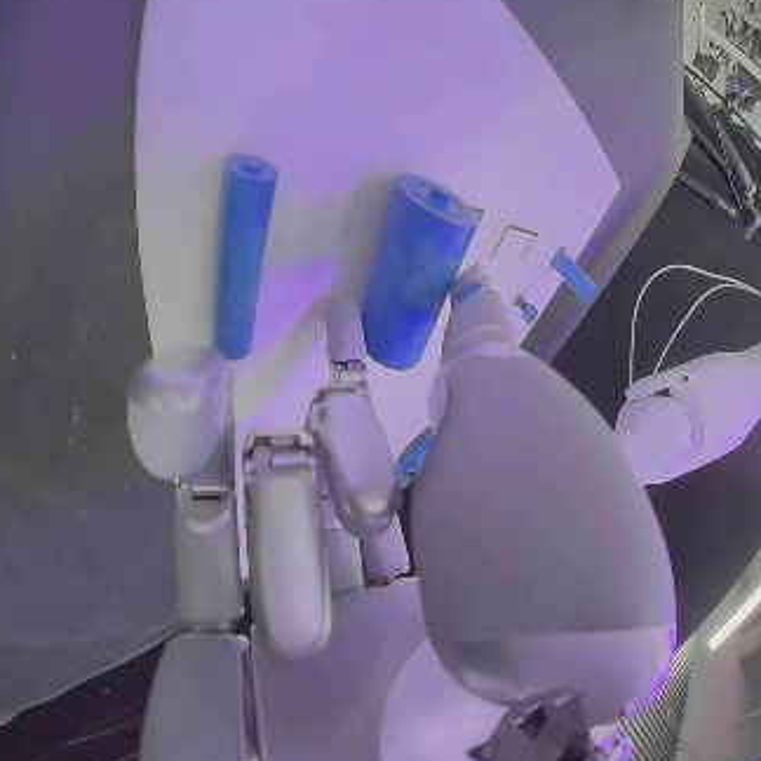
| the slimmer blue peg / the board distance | 6.2 centimetres |
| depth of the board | 7.1 centimetres |
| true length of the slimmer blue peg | 5.0 centimetres |
